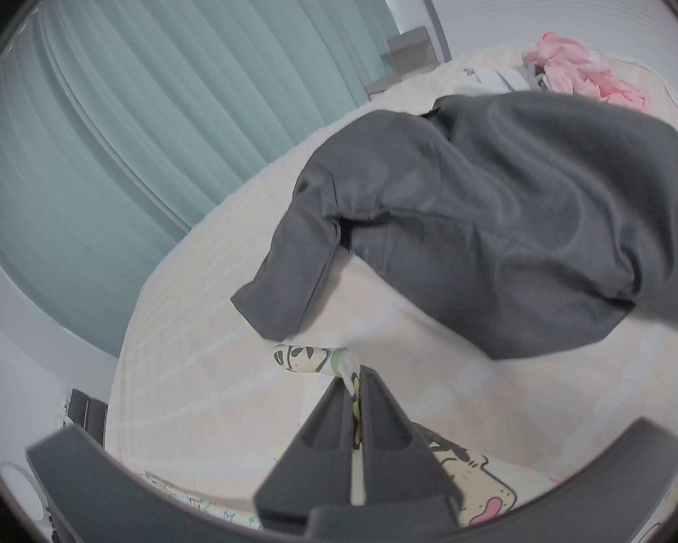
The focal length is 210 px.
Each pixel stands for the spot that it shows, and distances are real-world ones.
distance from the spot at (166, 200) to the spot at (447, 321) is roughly 134.8 cm
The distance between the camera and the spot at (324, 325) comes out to 19.0 cm.
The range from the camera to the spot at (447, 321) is 12.8 cm.
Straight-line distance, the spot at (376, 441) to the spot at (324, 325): 14.1 cm.
